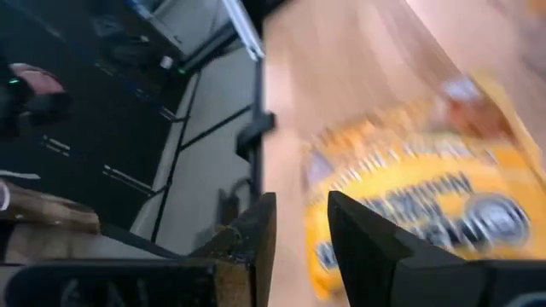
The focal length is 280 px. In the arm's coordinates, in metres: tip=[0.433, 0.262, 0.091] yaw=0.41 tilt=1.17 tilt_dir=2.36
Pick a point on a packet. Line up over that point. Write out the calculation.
Packet: at (417, 196)
Going straight down, the gripper lands at: (393, 259)
Error right in the image ≈ 0.030 m
Error up in the image ≈ 0.018 m
Image right, in the arm's axes = (cos(yaw), sin(yaw)) = (cos(0.41), sin(0.41)) = (0.917, 0.399)
Image up, in the arm's axes = (-sin(yaw), cos(yaw)) = (-0.399, 0.917)
Move = error right · image right + error up · image up = 0.030 · (0.917, 0.399) + 0.018 · (-0.399, 0.917) = (0.020, 0.028) m
Target = tip + move = (0.433, 0.262) + (0.020, 0.028) = (0.453, 0.290) m
Distance to move = √(0.020² + 0.028²) = 0.034 m
Lined up before moving (within 0.02 m)? 0.034 ≥ 0.02, so no
